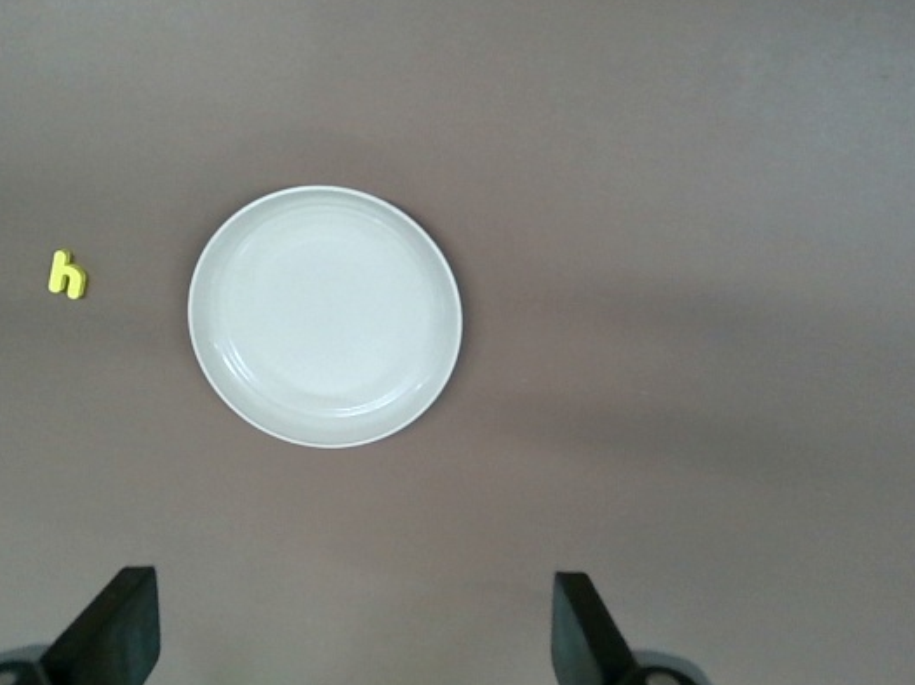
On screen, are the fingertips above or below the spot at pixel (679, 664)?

above

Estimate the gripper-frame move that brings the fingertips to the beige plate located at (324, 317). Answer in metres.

0.047 m left, 0.038 m up and 0.351 m forward

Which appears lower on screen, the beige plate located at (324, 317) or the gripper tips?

the gripper tips

